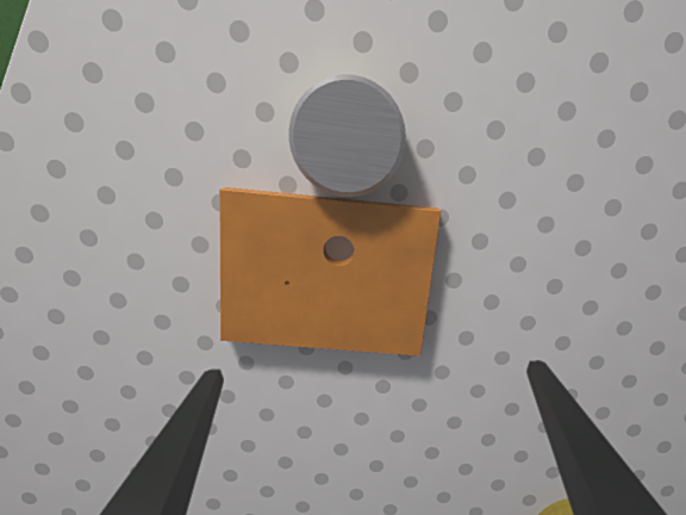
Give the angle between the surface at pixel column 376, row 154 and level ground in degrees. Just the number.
0

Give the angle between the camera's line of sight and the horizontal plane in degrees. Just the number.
75

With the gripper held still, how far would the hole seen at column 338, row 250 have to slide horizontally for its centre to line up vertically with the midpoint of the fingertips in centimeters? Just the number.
3

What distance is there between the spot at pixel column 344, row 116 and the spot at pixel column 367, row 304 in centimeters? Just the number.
15

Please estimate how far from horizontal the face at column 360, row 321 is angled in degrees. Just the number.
0

